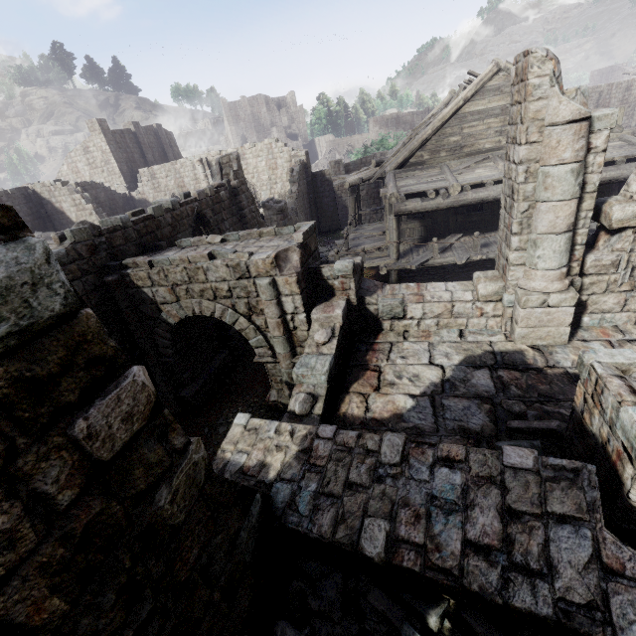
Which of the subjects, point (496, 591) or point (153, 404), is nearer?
point (153, 404)

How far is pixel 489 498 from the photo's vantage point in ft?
10.3

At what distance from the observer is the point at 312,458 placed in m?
4.30

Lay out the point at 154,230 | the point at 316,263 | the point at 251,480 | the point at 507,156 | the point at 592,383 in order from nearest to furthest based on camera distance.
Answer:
the point at 592,383 → the point at 251,480 → the point at 507,156 → the point at 316,263 → the point at 154,230

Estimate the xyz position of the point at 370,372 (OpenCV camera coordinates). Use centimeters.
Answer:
(119, 124, 728)

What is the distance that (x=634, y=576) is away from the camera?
2.41 m

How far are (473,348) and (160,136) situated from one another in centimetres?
4578

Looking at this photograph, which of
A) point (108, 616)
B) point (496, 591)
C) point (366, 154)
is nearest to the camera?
point (108, 616)

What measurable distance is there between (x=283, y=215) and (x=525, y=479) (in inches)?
829

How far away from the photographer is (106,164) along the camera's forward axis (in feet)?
108

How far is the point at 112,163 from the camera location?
107 feet

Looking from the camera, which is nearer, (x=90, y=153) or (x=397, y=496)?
(x=397, y=496)

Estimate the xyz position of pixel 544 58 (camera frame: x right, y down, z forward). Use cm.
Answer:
(364, -418, 512)

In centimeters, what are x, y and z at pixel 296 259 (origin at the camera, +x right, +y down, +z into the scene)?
(-50, -136, 745)

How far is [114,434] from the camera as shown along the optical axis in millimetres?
2010

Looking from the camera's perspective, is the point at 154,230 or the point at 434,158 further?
the point at 434,158

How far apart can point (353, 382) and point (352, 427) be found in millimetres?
1290

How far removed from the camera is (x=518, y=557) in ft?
9.02

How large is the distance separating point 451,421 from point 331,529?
3106 millimetres

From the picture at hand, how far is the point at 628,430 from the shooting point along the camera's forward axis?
2814mm

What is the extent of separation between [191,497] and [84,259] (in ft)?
26.3

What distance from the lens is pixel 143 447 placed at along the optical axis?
2.27m

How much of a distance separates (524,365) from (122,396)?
23.4 feet
